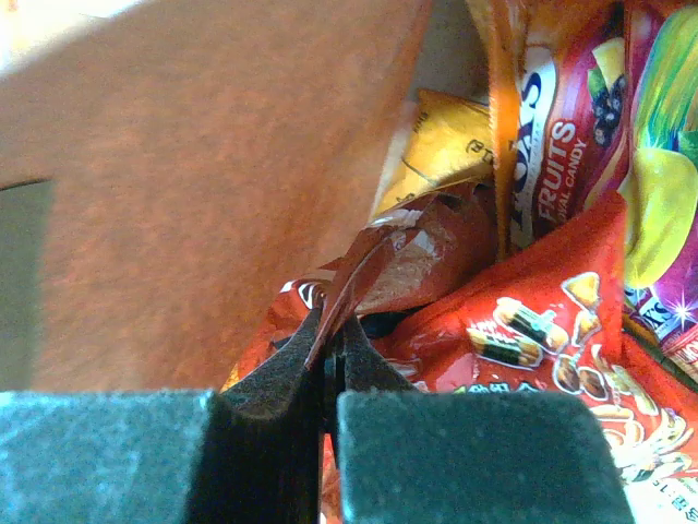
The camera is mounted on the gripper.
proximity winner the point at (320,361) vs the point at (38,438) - the point at (38,438)
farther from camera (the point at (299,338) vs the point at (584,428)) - the point at (299,338)
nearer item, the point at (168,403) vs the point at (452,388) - the point at (168,403)
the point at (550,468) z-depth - 3.0 centimeters
